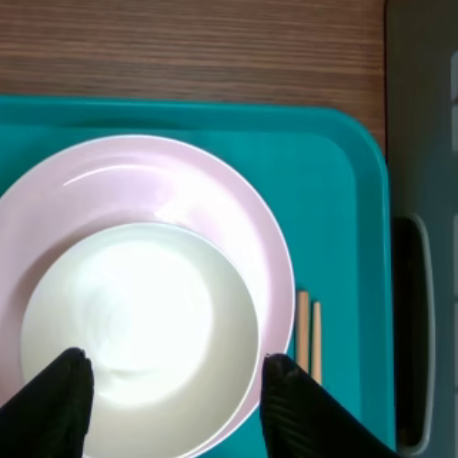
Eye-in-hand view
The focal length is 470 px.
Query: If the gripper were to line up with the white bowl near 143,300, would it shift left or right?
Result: From what I can see, left.
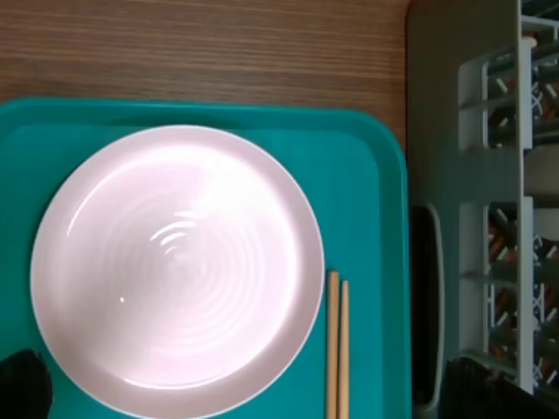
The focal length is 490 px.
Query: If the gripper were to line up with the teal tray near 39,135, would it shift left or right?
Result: From what I can see, left.
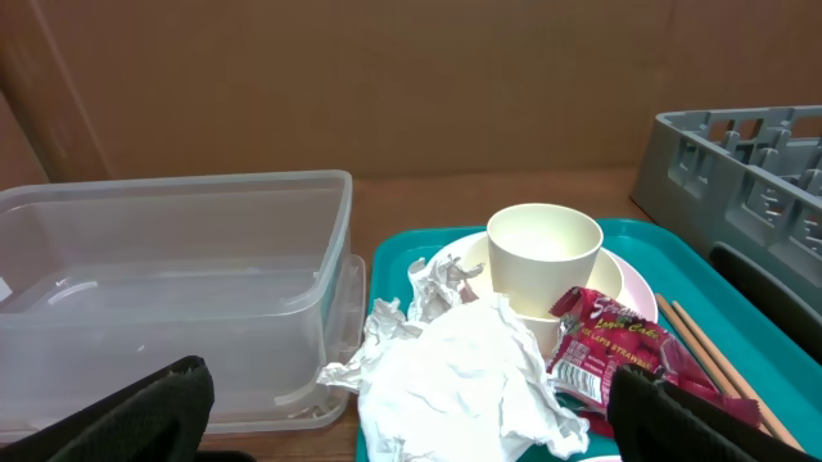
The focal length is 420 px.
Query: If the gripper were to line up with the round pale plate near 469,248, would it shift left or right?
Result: From what I can see, right.
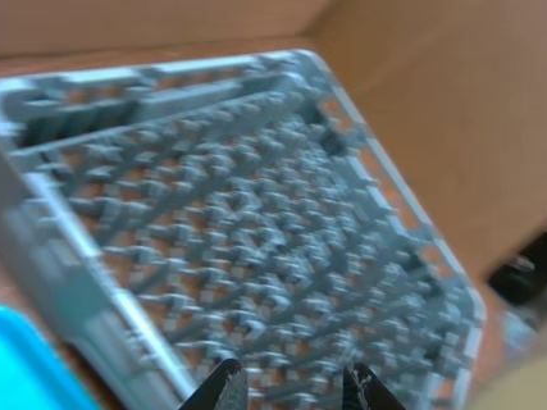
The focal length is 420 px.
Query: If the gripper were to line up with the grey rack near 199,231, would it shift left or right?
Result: From what I can see, left.
